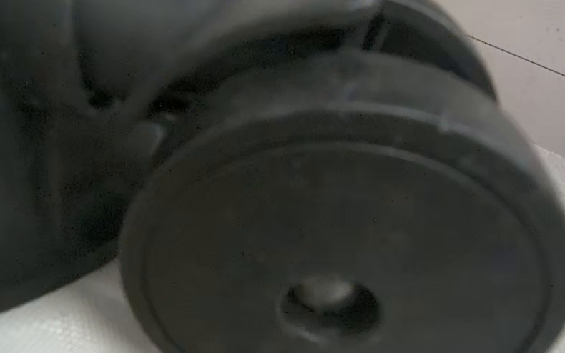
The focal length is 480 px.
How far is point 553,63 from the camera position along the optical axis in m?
0.564

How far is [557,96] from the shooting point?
22.53 inches

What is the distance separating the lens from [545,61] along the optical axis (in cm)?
56.8

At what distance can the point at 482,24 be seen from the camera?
0.595 metres
